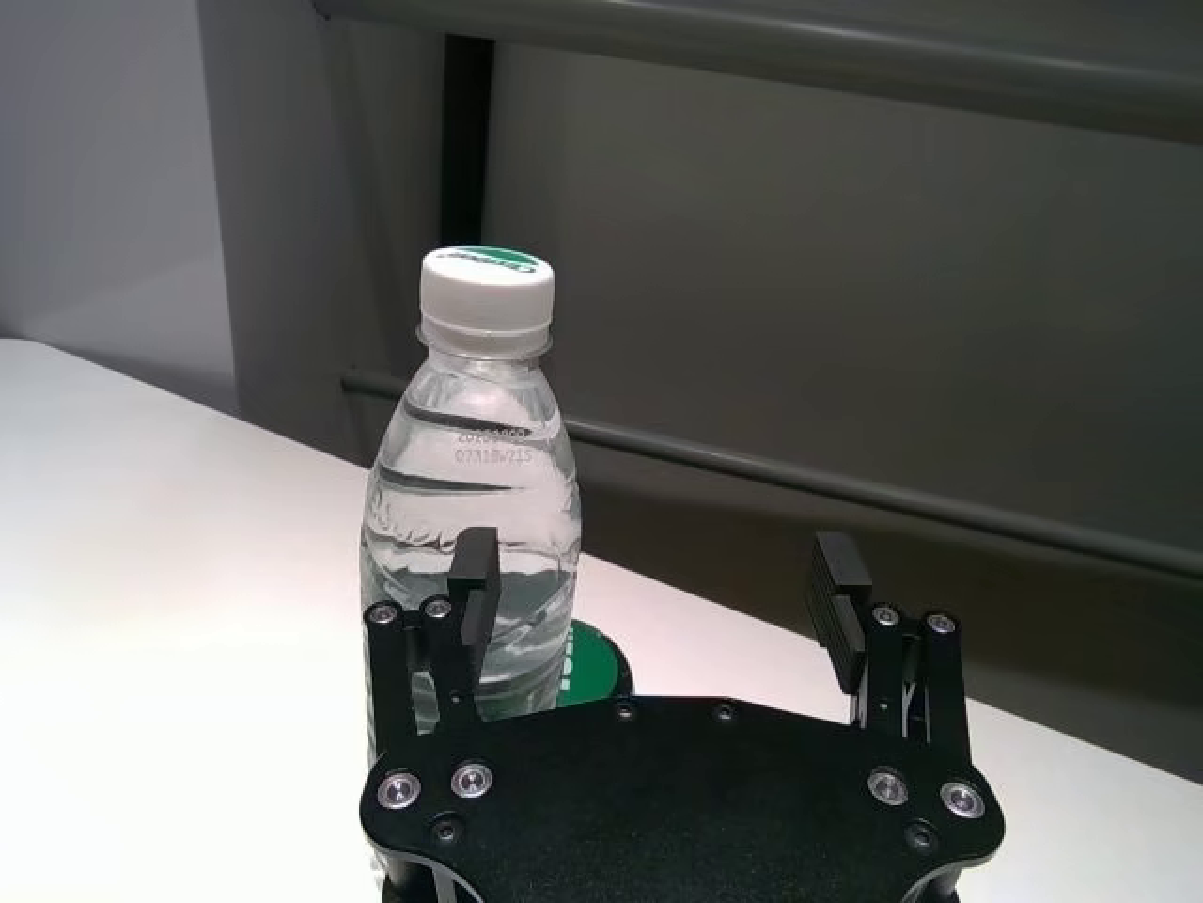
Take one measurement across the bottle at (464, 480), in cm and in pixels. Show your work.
Physical size ~ 5.3 cm
Edges: (371, 470), (578, 493)
Apparent size = sqrt((578 - 371)**2 + (493 - 470)**2) = 208 px
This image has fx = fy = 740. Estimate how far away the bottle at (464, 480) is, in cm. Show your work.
Distance from the camera = focal length * physical size / apparent size = 740 * 5.3 / 208 = 18.9 cm
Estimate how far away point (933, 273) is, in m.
0.72
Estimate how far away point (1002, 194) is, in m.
0.68
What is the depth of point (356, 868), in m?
0.27
